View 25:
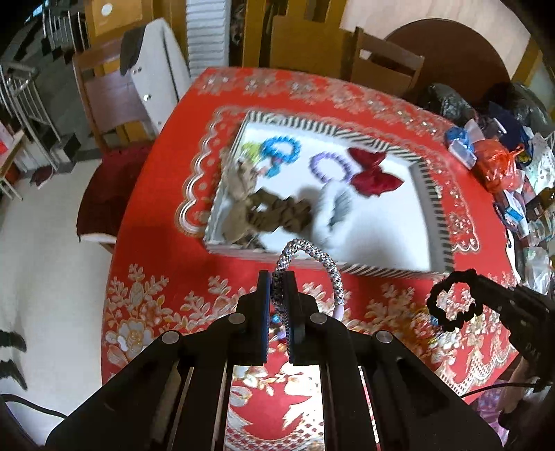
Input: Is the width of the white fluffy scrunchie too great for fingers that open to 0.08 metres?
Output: No
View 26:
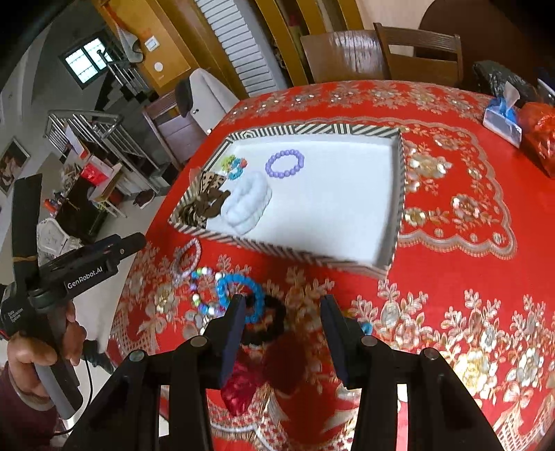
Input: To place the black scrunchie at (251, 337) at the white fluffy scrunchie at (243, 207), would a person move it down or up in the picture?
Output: Up
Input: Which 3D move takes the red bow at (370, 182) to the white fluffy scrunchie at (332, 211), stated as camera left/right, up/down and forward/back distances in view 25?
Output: 0.079 metres to the left, 0.050 metres down and 0.062 metres back
